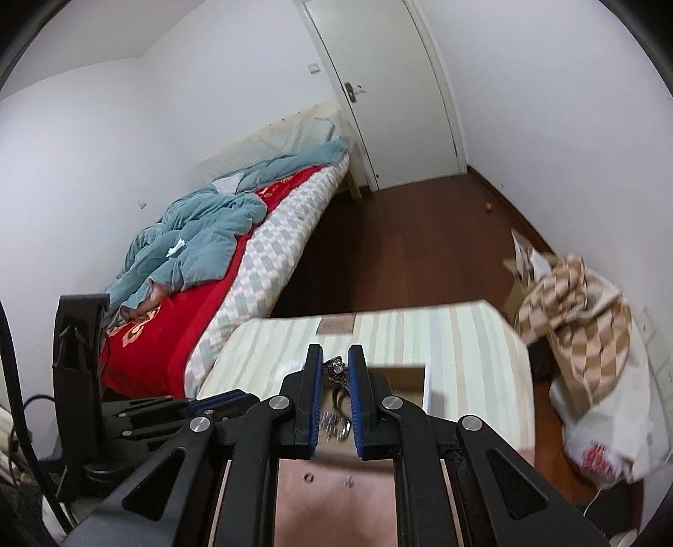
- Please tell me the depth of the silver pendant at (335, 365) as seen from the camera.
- I'd estimate 13.0 cm.
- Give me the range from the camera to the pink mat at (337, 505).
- That's 24.3 cm.
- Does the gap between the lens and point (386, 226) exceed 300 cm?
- no
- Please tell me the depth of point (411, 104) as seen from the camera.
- I'd estimate 170.4 cm.
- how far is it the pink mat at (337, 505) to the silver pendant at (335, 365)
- Estimated: 26.5 cm.
